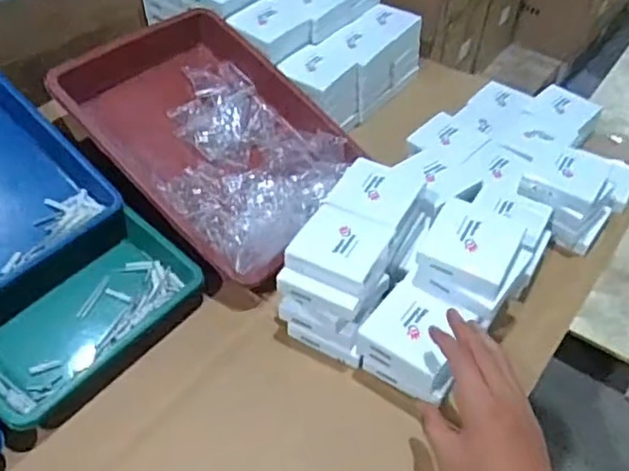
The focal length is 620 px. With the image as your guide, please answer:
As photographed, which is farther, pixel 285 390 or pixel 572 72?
pixel 572 72

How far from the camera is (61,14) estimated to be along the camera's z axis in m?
0.88

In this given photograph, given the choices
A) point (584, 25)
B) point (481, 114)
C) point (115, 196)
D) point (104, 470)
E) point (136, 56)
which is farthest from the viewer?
point (584, 25)

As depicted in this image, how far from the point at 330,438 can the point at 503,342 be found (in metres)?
0.22

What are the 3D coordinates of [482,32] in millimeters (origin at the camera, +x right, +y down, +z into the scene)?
(542, -659, 1995)

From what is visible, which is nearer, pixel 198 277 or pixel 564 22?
pixel 198 277

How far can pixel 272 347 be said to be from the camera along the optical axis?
2.150 ft

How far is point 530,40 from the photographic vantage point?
7.259 feet

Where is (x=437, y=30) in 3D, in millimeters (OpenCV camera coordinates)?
(359, -600, 1802)

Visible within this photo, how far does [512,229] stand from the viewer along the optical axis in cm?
63.5

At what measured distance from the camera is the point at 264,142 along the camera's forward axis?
2.651 ft

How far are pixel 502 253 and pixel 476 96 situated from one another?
425 millimetres

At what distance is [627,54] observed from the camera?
2.13 meters

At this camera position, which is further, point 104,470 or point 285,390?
point 285,390

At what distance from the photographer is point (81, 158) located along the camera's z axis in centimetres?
70.6

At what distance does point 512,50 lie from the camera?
213.8 centimetres

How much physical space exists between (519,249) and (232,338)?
12.32 inches

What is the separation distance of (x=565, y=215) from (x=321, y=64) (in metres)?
0.38

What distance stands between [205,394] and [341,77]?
45.8cm

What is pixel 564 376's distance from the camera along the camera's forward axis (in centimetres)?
140.3

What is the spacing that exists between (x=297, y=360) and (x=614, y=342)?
41.61 inches

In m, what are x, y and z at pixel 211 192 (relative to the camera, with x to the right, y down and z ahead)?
(-0.124, -0.052, 0.742)

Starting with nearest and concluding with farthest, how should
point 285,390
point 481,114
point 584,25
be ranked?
point 285,390, point 481,114, point 584,25
